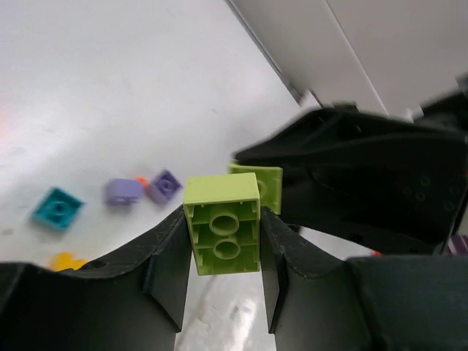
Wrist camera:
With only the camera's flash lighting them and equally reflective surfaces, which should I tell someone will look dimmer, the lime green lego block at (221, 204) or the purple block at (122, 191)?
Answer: The purple block
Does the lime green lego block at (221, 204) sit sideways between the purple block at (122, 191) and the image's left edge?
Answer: No
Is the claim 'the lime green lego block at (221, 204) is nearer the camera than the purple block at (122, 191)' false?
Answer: No
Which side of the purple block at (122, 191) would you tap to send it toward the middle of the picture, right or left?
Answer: Left
